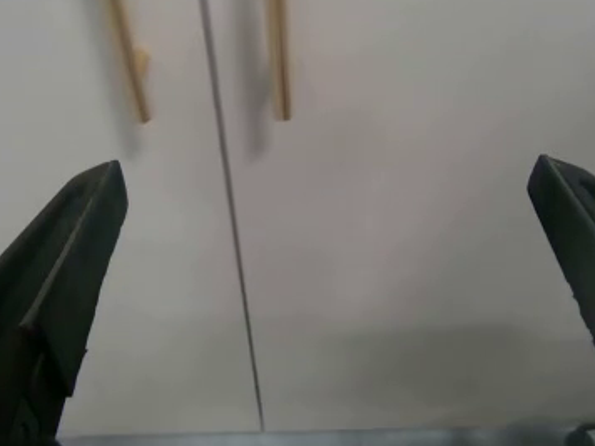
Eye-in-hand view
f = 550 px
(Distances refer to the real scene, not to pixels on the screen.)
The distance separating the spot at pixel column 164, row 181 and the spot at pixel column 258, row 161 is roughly 6.4 centimetres.
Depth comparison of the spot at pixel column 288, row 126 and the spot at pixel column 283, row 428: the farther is the spot at pixel column 283, row 428.
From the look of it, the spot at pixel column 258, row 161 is 34.8 centimetres from the camera.
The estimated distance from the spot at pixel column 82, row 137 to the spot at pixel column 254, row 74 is 11.4 centimetres.
